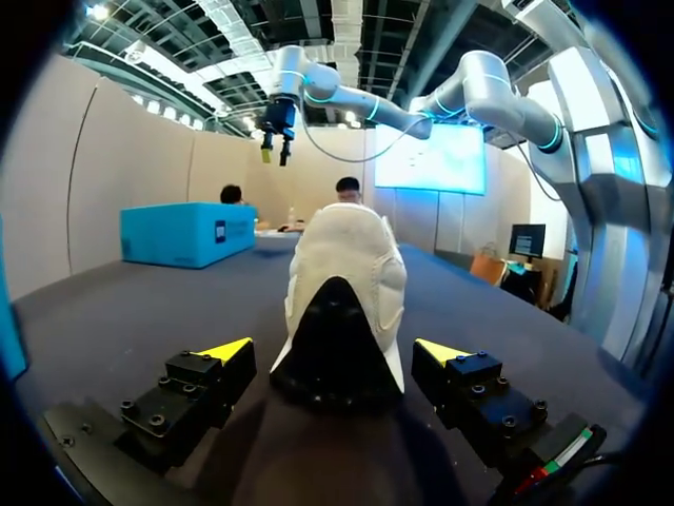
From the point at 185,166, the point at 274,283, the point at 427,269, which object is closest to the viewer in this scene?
the point at 274,283

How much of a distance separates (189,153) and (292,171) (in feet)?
4.145

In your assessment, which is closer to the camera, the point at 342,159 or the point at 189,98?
the point at 342,159

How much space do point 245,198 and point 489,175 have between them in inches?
112.48

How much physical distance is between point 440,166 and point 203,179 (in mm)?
2482

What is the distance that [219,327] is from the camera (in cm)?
20.4

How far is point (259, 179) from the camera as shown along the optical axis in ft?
7.980

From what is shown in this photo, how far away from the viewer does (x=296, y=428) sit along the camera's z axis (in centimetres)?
10.0

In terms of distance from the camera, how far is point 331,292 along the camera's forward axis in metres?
0.106

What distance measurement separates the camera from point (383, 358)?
0.118m

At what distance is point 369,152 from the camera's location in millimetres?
2190

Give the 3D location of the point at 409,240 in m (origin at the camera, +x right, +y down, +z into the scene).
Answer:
(0.765, -0.179, 2.216)

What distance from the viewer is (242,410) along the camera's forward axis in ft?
0.349

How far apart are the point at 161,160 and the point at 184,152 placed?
0.373 m

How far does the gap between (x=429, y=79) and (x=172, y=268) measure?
5319mm

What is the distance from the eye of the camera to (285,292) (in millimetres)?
328

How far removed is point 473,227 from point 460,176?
64.7cm

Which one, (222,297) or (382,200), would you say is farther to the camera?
(382,200)

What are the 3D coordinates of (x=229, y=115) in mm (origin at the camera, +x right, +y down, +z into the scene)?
(-2629, -3536, 4230)

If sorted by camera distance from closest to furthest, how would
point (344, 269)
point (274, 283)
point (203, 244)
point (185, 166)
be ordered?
point (344, 269), point (274, 283), point (203, 244), point (185, 166)

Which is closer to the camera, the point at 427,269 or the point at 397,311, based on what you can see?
the point at 397,311

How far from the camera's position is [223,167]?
224.5 cm

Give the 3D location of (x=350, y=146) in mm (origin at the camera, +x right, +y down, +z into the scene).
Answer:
(163, -1224, 2214)
